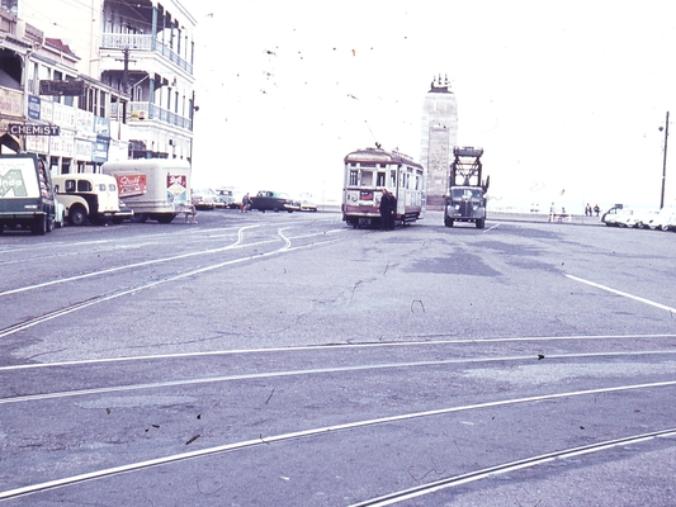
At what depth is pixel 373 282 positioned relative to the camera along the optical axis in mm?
17594

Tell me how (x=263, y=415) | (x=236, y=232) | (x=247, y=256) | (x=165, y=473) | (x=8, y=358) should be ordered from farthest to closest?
(x=236, y=232)
(x=247, y=256)
(x=8, y=358)
(x=263, y=415)
(x=165, y=473)

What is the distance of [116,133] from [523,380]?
5387 cm

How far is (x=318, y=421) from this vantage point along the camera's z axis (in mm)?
6819

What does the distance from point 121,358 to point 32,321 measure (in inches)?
102

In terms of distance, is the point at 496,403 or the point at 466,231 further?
the point at 466,231

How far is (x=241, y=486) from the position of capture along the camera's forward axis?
520cm

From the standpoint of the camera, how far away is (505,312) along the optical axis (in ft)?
45.4

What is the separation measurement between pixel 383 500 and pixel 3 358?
16.5 feet

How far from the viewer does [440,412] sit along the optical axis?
23.8 ft

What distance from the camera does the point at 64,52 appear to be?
49939mm

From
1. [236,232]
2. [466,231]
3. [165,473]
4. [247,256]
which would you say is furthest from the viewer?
[466,231]

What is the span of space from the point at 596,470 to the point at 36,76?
43.5m

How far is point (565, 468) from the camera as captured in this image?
580 centimetres

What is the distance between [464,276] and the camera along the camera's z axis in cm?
1940

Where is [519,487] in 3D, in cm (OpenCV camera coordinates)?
(94, 122, 537)

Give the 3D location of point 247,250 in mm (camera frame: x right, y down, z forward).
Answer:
(-2293, -81, 25688)

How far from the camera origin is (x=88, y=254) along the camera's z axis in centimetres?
2258

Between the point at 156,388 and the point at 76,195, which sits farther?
the point at 76,195

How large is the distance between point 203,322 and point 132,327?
0.92 metres

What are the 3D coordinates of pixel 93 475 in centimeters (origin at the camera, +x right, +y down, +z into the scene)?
(-129, 118, 530)

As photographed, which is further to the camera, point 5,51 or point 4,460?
point 5,51

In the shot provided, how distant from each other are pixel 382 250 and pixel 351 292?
11665 millimetres
